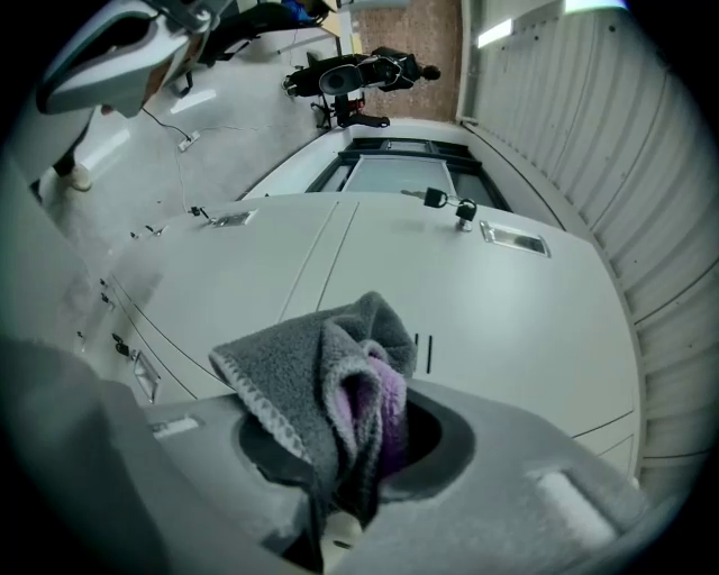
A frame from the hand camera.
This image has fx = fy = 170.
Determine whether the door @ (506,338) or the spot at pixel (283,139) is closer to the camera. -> The door @ (506,338).
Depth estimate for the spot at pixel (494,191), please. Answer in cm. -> 157.0 cm.
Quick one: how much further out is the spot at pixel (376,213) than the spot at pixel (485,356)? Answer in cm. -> 10.4 cm.
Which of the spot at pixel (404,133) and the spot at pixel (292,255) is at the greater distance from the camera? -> The spot at pixel (404,133).
